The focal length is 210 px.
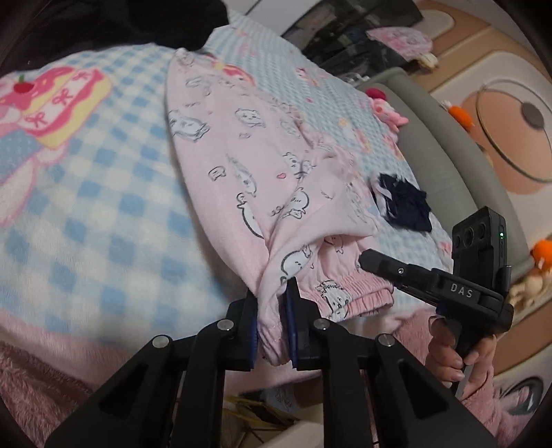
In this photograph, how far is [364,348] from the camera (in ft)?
0.218

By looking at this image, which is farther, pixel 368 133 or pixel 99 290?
pixel 368 133

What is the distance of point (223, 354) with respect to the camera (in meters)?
0.066

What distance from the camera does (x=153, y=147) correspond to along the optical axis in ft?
0.442

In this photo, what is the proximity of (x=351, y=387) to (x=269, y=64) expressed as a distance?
68.5 centimetres

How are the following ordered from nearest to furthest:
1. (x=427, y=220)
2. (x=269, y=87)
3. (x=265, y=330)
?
(x=265, y=330) → (x=269, y=87) → (x=427, y=220)

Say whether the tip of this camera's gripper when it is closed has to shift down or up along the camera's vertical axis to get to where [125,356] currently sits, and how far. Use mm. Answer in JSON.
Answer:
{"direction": "down", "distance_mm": 28}

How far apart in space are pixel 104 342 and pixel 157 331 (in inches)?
1.20

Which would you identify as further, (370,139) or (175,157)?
(370,139)

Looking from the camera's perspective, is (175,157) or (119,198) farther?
(175,157)

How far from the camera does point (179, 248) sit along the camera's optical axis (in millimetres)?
118

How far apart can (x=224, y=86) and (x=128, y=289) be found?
28.7 centimetres

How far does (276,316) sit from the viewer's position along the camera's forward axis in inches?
3.86

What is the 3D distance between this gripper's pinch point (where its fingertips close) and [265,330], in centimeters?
4.0

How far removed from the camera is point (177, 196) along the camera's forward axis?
0.132 metres

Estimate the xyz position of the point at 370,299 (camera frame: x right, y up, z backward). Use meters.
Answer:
(0.088, -0.062, -0.166)

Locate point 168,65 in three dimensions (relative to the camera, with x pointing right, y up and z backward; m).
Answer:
(-0.132, 0.211, -0.189)

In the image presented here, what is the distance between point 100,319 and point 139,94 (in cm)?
19.1

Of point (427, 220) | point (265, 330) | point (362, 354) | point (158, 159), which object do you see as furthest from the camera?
point (427, 220)

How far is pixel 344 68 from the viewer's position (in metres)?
1.597

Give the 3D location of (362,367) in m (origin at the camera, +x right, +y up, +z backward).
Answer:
(0.035, -0.053, -0.063)

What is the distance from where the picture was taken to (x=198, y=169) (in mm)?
141

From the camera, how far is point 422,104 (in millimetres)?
875

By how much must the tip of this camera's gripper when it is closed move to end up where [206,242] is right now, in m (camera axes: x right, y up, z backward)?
(-0.041, 0.026, -0.002)

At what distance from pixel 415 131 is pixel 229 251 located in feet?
4.024

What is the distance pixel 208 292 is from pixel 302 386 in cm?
49.7

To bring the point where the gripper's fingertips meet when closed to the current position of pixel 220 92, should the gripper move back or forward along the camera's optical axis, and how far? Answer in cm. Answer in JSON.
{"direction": "forward", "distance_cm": 10.4}
